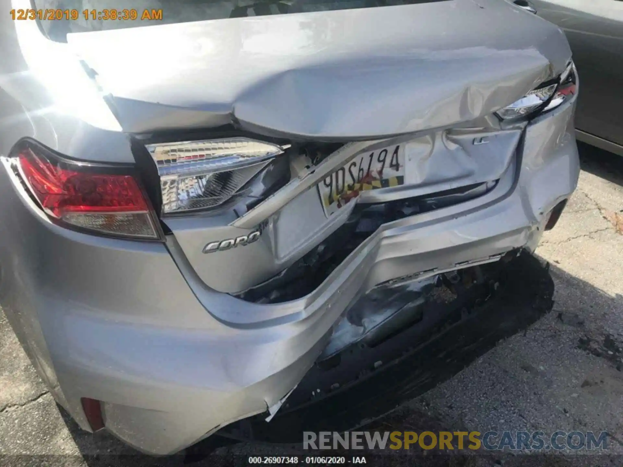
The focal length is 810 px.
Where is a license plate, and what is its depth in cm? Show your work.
Position in the image: (362, 177)
Edge pixels: (320, 199), (404, 155)
Span in pixels = √((404 - 320)² + (199 - 155)²) = 95 px
Physical span ≈ 25.4 cm
Distance = focal length · physical span / span in pixels = 810 · 25.4 / 95 = 216.6 cm
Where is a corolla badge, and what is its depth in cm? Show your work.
Position in the image: (232, 243)
Edge pixels: (202, 250), (261, 234)
Span in pixels = √((261 - 202)² + (250 - 234)²) = 61 px
Physical span ≈ 14.6 cm
Distance = focal length · physical span / span in pixels = 810 · 14.6 / 61 = 193.9 cm
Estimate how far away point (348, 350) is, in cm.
240.1
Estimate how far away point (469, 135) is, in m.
2.34
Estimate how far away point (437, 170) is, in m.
2.30
